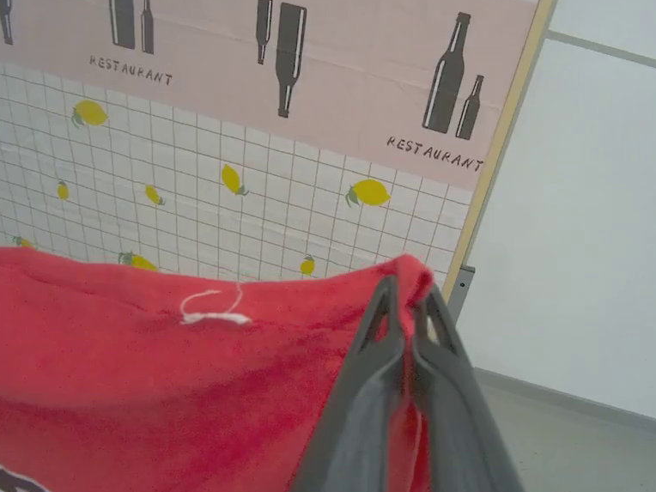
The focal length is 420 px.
What is the distance between the camera and pixel (336,113) (mm)?

748 millimeters.

Tell me how far it is between pixel (616,459) and pixel (603,338). In mm, please.

313 millimeters.

Distance to pixel (616,459) exceeds distance to pixel (420,154) by how much (mm)?

219 millimeters.

Camera-to-pixel (262,95) range (mm)?

779 millimeters.

how far away is pixel (422,43) from pixel (622,405)
In mm, please.

1014 millimeters.

Based on this photo, what's the distance between pixel (336,113) and pixel (420,154) (mm)?

163 millimeters.

Please report the distance between the lens and pixel (603,338). In mm, please.

935 millimeters.

